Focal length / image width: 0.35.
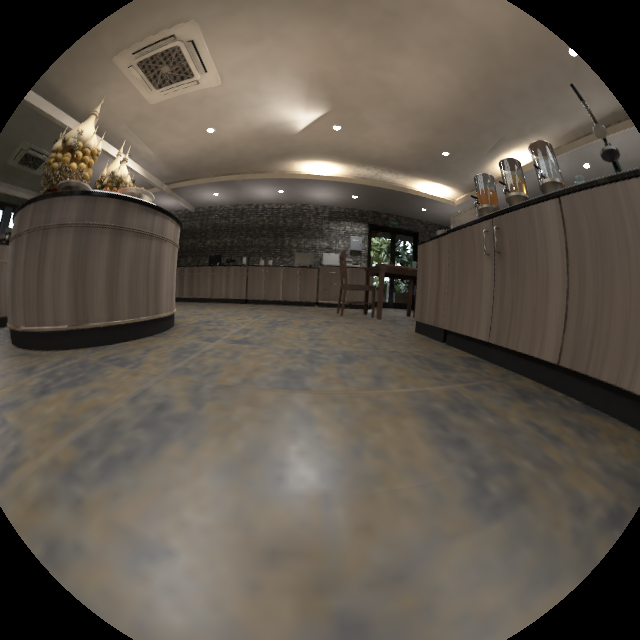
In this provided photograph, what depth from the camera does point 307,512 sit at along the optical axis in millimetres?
237

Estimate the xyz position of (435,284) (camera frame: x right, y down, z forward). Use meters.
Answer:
(0.925, -0.284, 1.609)

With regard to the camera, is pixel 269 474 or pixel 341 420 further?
pixel 341 420

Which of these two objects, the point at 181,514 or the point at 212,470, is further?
the point at 212,470

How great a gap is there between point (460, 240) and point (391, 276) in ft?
7.816

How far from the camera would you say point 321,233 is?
5.361 metres

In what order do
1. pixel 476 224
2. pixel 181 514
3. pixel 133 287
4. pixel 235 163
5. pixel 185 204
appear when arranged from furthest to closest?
pixel 185 204 > pixel 235 163 > pixel 476 224 > pixel 133 287 > pixel 181 514

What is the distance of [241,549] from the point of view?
15.7 centimetres

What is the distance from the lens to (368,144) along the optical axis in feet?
9.426

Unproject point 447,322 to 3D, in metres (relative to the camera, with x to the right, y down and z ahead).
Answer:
(0.907, 0.018, 1.411)

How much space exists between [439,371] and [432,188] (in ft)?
16.158

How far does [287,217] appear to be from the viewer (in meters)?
5.251

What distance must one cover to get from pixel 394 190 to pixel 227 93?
364.5 cm

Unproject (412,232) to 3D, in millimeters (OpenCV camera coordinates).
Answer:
(2555, -2417, 5481)

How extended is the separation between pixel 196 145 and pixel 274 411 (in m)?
4.439

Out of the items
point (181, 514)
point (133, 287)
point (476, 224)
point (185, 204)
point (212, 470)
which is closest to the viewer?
point (181, 514)

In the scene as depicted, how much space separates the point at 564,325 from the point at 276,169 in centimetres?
501.6

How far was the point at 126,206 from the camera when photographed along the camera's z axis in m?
0.809

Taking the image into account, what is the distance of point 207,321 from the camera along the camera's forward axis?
6.364 ft

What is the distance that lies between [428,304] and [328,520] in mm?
1792

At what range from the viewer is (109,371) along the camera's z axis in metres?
0.563

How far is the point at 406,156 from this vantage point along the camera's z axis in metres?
3.031

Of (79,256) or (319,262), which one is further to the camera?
(319,262)
